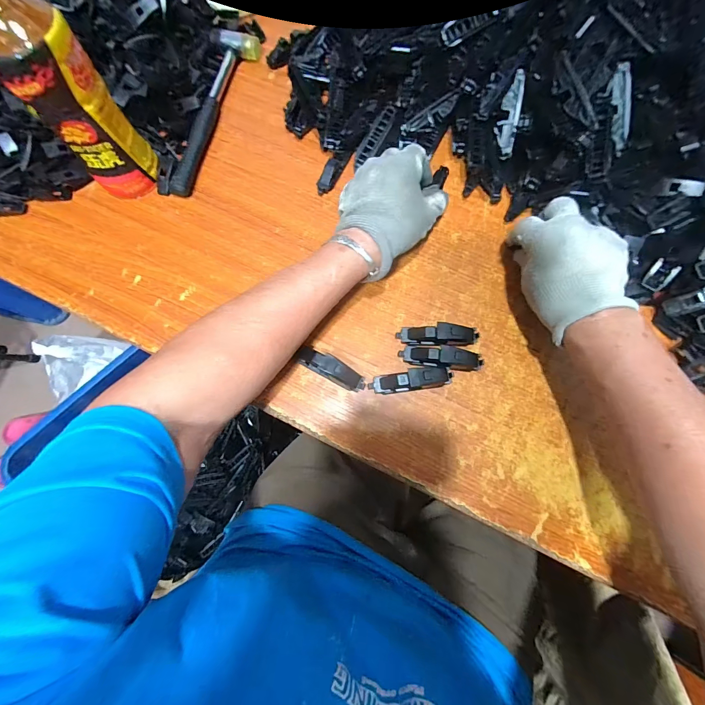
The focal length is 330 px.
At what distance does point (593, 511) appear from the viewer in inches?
12.20

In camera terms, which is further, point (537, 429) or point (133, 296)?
point (133, 296)

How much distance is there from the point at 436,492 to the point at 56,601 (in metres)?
0.266

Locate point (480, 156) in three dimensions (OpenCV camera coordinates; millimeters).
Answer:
(141, -216, 368)

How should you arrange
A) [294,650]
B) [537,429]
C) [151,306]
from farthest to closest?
[151,306] → [537,429] → [294,650]

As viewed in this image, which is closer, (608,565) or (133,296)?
(608,565)

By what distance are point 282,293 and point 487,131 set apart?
29.7cm

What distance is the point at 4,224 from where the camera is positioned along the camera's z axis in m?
0.385

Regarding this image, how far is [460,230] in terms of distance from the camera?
0.380 meters

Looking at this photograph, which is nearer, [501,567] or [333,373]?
[333,373]

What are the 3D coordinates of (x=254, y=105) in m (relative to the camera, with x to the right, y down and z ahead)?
(-0.125, -0.317, 0.428)

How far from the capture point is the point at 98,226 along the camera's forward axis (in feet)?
1.268

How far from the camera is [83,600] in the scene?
0.137 metres

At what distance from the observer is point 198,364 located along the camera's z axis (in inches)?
9.31

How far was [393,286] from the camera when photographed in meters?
0.363

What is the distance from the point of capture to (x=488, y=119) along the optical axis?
362 mm

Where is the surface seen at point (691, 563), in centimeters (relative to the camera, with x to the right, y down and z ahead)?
(20.6, 12.8, 20.3)

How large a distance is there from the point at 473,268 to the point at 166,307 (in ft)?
1.106

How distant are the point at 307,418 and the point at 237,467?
425 mm

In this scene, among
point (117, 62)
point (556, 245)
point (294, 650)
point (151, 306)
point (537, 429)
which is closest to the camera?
point (294, 650)

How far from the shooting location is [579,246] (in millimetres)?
280

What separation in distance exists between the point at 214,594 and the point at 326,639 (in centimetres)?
9.3

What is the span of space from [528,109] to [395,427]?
1.165 ft
